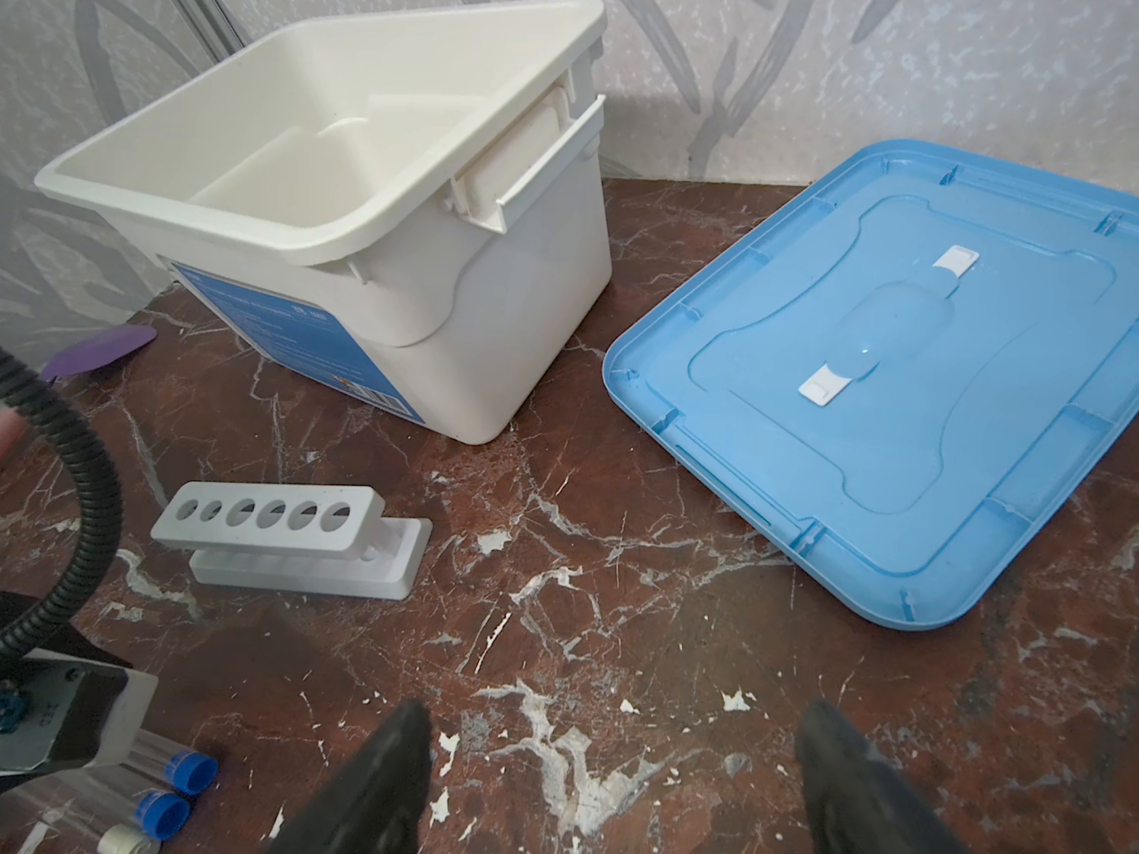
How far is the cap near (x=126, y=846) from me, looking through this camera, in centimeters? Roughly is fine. 24 centimeters
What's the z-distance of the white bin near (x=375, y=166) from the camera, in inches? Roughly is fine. 20 inches
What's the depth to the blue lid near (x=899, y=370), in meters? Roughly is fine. 0.31 meters
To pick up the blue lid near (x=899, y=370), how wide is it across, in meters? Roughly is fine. 0.26 meters
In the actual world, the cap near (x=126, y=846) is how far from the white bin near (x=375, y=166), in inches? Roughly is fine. 19 inches
